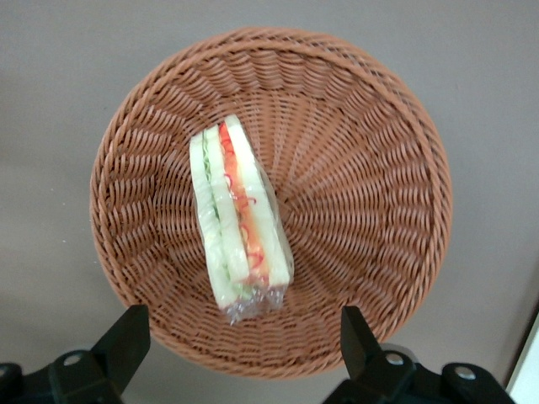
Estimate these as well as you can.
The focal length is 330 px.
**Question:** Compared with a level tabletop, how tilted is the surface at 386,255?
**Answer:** 63 degrees

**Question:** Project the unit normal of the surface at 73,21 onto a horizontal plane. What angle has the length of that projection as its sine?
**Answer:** 0 degrees

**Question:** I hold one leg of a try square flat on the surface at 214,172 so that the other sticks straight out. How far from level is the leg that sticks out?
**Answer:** 47 degrees

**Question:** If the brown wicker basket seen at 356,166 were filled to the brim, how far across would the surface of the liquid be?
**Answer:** 271 mm

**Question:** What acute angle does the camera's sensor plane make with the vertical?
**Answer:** 79 degrees

